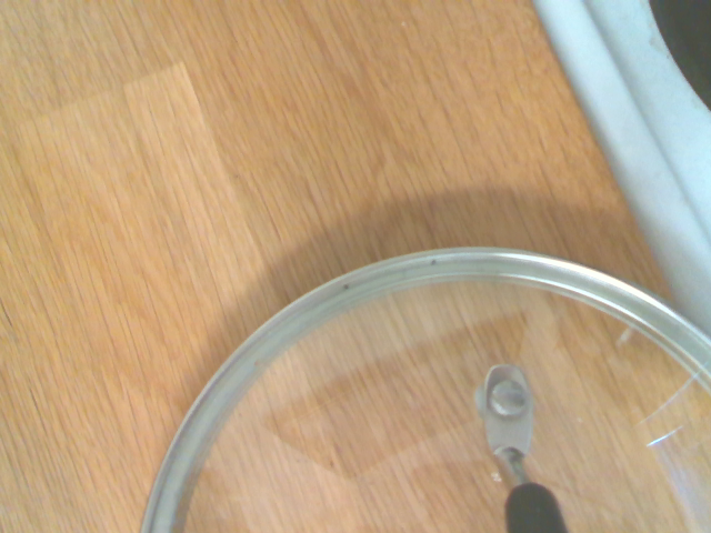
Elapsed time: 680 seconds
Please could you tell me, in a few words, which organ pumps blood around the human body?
The heart
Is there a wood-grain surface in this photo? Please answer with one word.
Yes
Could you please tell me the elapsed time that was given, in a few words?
680 seconds
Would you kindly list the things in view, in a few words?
Glass lid, wooden surface, part of a white appliance
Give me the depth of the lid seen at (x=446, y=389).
Maybe 19.6 cm.
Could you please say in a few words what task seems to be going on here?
Possibly handling a lid on a counter
